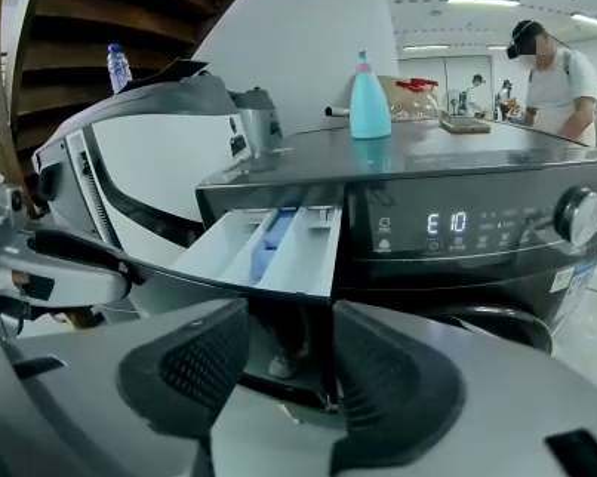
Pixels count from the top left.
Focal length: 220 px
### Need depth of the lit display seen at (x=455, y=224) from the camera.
8.0 inches

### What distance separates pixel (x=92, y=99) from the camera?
37.4 inches

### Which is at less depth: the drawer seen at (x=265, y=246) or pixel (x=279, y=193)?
the drawer seen at (x=265, y=246)

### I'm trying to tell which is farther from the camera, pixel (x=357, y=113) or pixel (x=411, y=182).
pixel (x=357, y=113)

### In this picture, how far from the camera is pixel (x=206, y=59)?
50.5 inches

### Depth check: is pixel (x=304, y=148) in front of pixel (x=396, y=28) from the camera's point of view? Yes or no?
yes

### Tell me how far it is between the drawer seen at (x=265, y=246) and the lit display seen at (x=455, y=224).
7.5 inches

